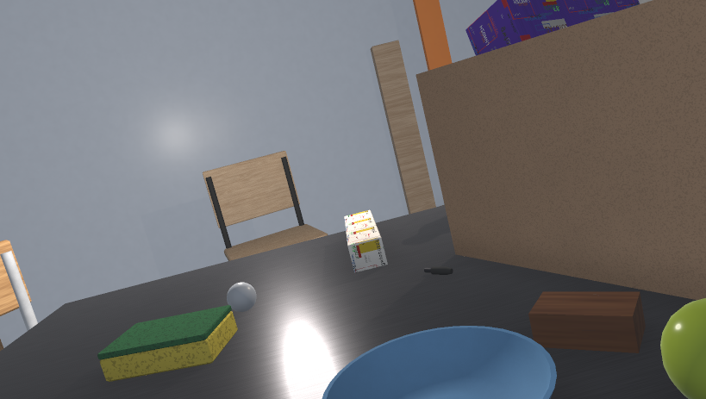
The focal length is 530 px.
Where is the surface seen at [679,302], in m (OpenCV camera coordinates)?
(0.246, 0.077, 0.397)

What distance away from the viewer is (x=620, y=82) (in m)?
0.397

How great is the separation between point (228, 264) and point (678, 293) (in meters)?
0.678

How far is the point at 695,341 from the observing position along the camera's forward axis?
259 millimetres

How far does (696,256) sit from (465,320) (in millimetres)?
181

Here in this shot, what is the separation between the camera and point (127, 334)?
55.3 cm

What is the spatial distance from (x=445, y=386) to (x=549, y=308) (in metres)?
0.096

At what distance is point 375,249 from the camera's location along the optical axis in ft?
2.188

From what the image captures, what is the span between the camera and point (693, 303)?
0.915 ft

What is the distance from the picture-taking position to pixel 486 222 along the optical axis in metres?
0.577

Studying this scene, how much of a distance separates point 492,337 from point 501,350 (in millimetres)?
11

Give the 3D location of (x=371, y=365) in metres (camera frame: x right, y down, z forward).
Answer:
(0.013, 0.115, 0.364)

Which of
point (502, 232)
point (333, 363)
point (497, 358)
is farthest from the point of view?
point (502, 232)

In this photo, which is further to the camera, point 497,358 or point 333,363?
point 333,363

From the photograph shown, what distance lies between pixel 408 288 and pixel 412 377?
0.686 feet

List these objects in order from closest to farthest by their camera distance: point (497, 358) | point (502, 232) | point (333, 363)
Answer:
point (497, 358) < point (333, 363) < point (502, 232)

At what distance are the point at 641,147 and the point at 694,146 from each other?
0.038 meters

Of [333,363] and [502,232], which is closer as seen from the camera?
[333,363]

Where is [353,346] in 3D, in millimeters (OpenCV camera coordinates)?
(0, 128, 463)

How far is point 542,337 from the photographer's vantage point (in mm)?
380

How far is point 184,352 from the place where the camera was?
0.501 m

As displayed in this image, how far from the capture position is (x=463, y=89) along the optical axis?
54.8cm

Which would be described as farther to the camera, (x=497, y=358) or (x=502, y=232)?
(x=502, y=232)
